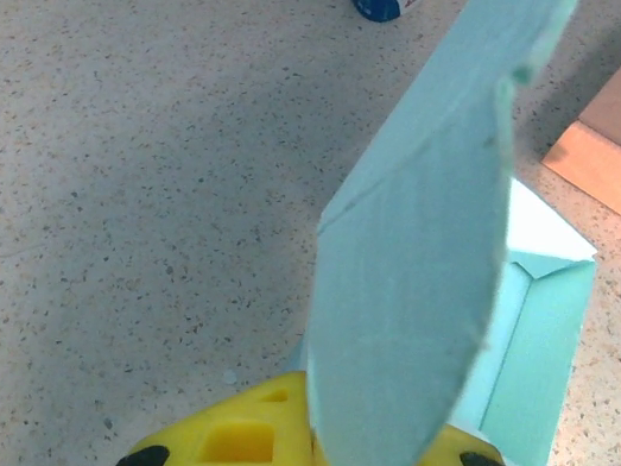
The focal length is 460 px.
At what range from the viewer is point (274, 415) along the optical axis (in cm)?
7.3

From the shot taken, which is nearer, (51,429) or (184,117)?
(51,429)

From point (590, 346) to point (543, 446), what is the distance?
0.295 feet

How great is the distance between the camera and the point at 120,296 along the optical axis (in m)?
0.26

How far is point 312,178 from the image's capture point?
0.30 m

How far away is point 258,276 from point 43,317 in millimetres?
121

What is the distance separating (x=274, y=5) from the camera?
1.217 ft

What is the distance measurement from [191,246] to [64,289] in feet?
0.25

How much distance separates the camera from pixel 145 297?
0.26 m

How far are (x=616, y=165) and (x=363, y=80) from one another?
0.17m

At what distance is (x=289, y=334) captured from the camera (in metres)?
0.25

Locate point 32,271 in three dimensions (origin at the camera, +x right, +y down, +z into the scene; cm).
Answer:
(-16.2, 2.3, 26.6)

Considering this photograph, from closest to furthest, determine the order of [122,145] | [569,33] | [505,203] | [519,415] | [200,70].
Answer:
1. [505,203]
2. [519,415]
3. [122,145]
4. [200,70]
5. [569,33]

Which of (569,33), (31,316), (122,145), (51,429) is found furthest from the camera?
(569,33)

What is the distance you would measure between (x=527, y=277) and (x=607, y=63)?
0.20 metres

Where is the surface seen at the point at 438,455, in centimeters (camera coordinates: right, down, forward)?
(1.7, 3.0, 6.2)

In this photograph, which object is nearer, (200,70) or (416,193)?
(416,193)

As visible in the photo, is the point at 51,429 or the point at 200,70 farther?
the point at 200,70

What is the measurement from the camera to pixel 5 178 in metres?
0.29

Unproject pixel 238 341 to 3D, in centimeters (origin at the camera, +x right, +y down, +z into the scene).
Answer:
(-3.9, 5.9, 25.0)

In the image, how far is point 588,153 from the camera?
27.3 cm

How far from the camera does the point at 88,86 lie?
33.0cm

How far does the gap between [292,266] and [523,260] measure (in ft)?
0.42
